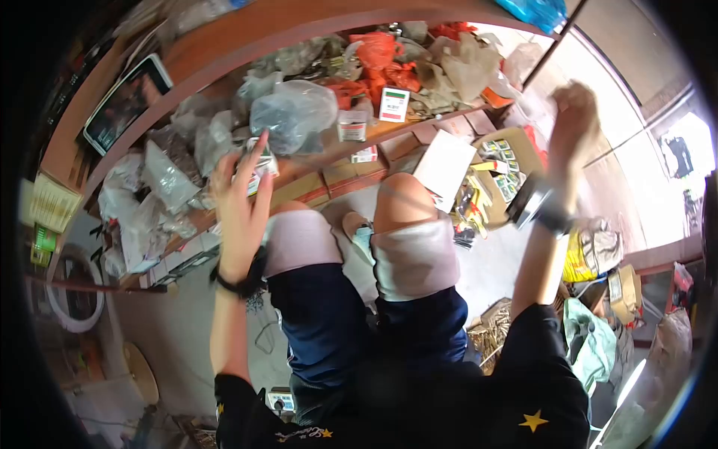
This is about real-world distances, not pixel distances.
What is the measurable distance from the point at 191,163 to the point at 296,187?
0.382m

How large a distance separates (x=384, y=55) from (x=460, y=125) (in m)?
0.454

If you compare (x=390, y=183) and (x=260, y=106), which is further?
(x=260, y=106)

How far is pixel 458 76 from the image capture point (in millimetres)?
509

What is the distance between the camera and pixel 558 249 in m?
0.231

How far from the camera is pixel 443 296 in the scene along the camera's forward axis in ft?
1.252

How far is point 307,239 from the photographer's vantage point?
349 millimetres

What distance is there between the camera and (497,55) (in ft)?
1.651

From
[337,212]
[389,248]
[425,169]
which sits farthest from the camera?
[337,212]

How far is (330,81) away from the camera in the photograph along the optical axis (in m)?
0.559

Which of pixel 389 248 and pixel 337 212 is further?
pixel 337 212

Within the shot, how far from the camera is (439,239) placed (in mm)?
368

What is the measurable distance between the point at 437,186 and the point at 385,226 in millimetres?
358

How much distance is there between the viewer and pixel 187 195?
17.13 inches

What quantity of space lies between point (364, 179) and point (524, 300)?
27.24 inches

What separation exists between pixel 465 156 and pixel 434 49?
0.381m

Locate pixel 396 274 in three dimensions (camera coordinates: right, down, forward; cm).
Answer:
(4.7, 7.9, 38.2)

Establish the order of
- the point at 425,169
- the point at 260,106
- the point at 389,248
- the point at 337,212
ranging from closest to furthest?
the point at 389,248 → the point at 260,106 → the point at 425,169 → the point at 337,212

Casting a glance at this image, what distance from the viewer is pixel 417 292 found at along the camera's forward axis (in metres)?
0.376

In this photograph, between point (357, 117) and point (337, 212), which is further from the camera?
point (337, 212)

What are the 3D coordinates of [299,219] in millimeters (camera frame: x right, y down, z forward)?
(-107, -13, 347)

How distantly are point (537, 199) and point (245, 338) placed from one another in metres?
0.433

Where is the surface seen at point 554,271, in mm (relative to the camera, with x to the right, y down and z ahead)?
(261, 62, 241)
